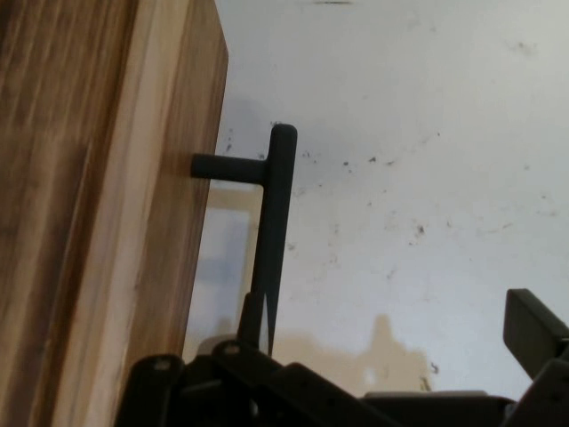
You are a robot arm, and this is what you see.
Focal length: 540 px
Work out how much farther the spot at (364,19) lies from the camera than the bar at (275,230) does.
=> about 10.3 cm
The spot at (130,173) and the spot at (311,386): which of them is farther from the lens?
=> the spot at (130,173)
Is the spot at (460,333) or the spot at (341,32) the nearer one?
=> the spot at (460,333)
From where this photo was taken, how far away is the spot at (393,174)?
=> about 35.7 cm
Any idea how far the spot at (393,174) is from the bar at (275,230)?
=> about 11.1 cm
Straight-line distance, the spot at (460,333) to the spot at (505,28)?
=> about 21.3 cm
